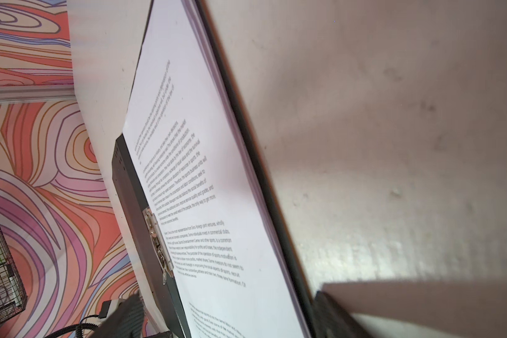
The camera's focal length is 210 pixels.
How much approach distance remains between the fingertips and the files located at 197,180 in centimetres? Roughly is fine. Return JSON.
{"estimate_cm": 7}
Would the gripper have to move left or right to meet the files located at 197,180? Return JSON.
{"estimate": "left"}
